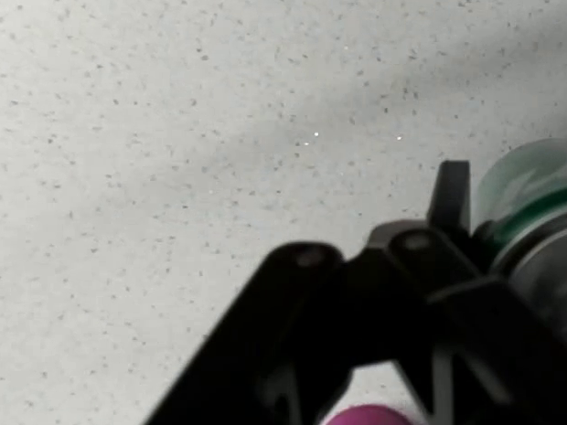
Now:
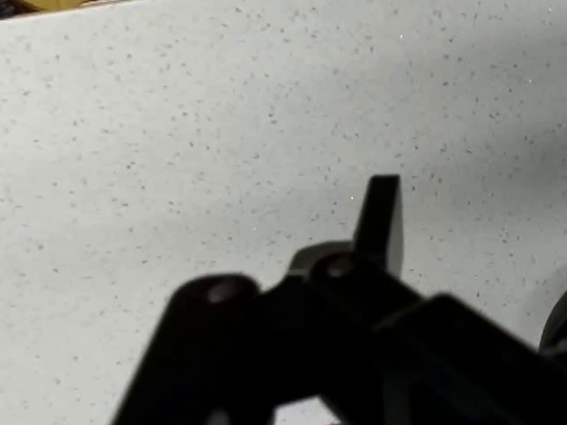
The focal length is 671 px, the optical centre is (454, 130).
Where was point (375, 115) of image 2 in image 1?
[321, 28]
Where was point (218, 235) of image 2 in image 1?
[170, 204]
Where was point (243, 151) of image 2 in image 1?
[177, 98]
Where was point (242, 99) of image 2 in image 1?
[162, 35]
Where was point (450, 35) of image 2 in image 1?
out of view
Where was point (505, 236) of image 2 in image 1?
[508, 150]
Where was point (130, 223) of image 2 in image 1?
[67, 207]
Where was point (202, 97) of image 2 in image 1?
[114, 41]
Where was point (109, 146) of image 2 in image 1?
[22, 119]
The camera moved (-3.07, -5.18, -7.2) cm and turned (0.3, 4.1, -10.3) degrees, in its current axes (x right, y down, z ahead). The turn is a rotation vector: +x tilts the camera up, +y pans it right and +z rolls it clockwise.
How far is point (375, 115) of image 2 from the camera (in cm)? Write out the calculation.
Match in image 1: (321, 28)
Lens distortion: small
Without the rotation = (321, 28) rotated by (-0.3, -4.1, 10.3) degrees = (291, 3)
Parallax in y = 3 - 115 = -112 px
Pixels from centre = 3 - 130 = -127 px
Depth = (focal length · move down - pixels from centre · move ahead) / parallax = (671 · (-5.18) - (-127) · (-7.2)) / (-112) = (-3475.78 - 914.4) / (-112) = -4390.18 / (-112) = 39.2 cm
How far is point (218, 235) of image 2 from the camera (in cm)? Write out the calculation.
Match in image 1: (170, 204)
Lens distortion: small
Without the rotation = (170, 204) rotated by (-0.3, -4.1, 10.3) degrees = (102, 152)
Parallax in x = 102 - 218 = -116 px
Pixels from centre = 102 - 454 = -352 px
Depth = (focal length · move right - pixels from centre · move ahead) / parallax = (671 · (-3.07) - (-352) · (-7.2)) / (-116) = (-2059.97 - 2534.4) / (-116) = -4594.37 / (-116) = 39.6 cm
